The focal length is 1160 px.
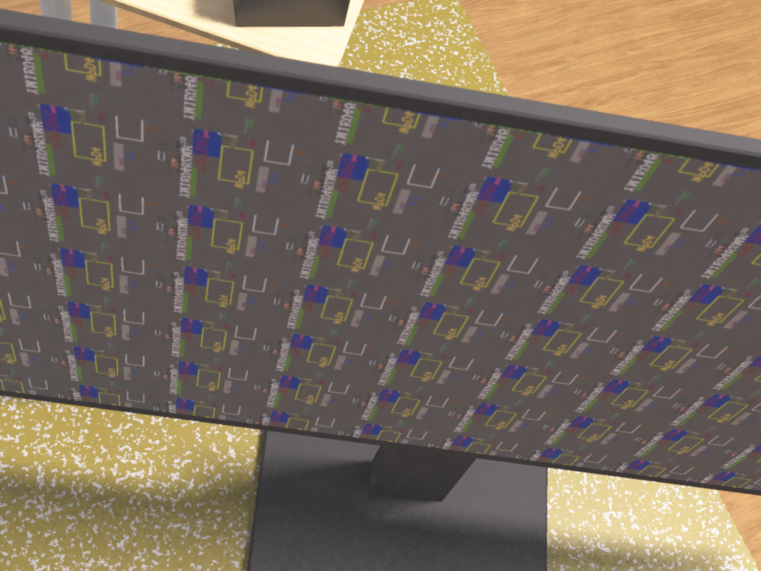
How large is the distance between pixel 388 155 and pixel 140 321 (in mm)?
210

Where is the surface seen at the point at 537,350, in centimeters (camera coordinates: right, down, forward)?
(8.0, 3.3, 59.5)

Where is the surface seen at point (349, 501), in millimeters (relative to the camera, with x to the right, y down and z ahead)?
(-22, 159, 858)

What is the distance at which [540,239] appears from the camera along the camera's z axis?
49.5 centimetres

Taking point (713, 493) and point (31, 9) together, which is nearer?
point (713, 493)

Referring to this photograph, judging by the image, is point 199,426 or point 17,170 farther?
point 199,426

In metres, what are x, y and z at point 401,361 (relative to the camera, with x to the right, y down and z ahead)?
(0.011, 0.040, 0.620)

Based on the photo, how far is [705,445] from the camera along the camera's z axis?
0.697 metres

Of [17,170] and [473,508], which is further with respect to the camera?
[473,508]

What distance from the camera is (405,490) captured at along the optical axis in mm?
852

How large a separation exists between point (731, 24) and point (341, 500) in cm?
169.4

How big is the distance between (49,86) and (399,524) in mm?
517

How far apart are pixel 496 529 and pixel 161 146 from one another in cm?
50.8

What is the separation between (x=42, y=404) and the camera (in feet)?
2.819

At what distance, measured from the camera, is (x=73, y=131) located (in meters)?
0.448

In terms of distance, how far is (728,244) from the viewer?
19.18 inches

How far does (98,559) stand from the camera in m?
0.817

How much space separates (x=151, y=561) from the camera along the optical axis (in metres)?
0.823

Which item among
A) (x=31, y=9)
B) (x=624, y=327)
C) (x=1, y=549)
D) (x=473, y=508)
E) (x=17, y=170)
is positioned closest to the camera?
(x=17, y=170)

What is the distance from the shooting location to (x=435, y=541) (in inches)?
33.70

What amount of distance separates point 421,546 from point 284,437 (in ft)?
0.424

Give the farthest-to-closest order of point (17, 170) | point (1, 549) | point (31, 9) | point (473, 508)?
point (31, 9)
point (473, 508)
point (1, 549)
point (17, 170)

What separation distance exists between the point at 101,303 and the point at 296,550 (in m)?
0.320
